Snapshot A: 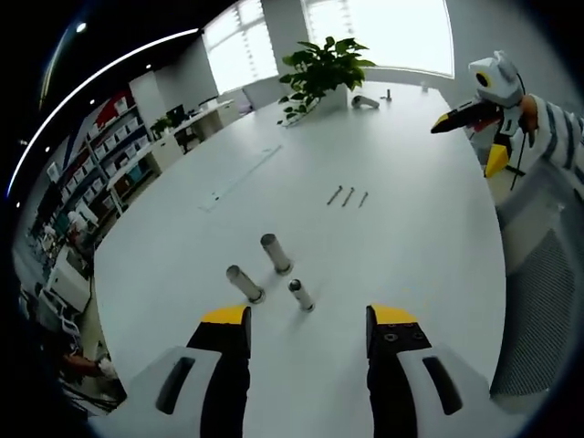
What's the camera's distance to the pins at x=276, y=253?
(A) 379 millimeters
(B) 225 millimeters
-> B
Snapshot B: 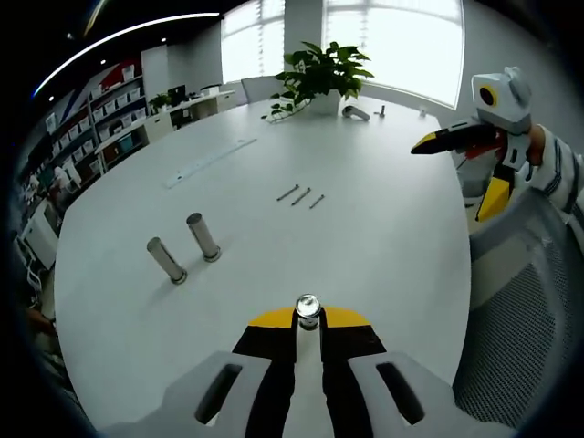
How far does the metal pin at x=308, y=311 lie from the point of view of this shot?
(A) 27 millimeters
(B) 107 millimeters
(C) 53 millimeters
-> B
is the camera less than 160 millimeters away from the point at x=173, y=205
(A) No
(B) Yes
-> A
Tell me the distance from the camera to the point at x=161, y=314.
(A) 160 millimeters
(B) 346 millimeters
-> A
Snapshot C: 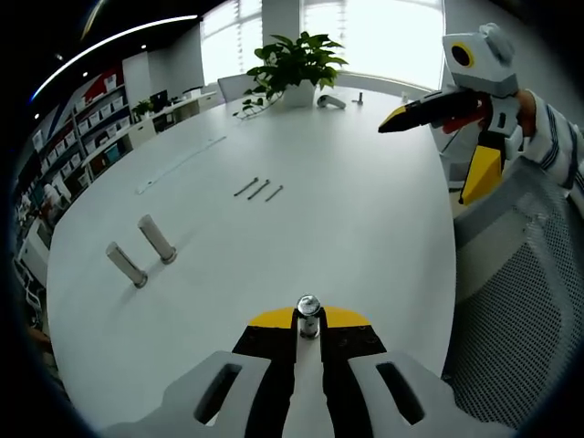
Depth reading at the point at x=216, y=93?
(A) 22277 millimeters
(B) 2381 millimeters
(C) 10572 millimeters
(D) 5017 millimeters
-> B
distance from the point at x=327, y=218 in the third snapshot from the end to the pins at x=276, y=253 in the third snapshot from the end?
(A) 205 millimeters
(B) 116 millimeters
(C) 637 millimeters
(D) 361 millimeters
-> B
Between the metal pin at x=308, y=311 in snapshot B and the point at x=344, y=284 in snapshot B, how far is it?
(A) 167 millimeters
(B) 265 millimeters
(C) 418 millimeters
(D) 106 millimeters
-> D
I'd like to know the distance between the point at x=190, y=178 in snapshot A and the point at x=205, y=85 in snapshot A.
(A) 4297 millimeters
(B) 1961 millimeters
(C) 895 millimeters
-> A
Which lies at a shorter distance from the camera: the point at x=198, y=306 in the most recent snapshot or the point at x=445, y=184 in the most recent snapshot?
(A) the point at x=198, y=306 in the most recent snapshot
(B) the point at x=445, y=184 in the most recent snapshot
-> A
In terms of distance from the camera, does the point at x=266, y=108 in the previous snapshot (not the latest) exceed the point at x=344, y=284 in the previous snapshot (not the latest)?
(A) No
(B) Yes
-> B
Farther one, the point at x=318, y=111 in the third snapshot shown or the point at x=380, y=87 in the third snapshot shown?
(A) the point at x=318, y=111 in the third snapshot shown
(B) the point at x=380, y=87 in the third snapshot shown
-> B
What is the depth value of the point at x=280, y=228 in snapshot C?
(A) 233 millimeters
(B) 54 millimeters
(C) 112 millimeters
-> A
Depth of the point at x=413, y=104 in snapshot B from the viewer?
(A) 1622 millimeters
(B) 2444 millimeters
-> A
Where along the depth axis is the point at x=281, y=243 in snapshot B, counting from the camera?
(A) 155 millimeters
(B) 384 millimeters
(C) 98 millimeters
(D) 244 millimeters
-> D
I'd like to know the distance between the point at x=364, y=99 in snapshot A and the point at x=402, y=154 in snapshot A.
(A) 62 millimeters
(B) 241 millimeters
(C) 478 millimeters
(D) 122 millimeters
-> C
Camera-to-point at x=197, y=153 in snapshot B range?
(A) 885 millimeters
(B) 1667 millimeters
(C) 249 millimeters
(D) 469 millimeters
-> D
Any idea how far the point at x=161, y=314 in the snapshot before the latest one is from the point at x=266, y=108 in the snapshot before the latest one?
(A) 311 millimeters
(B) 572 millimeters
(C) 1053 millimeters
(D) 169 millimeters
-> C
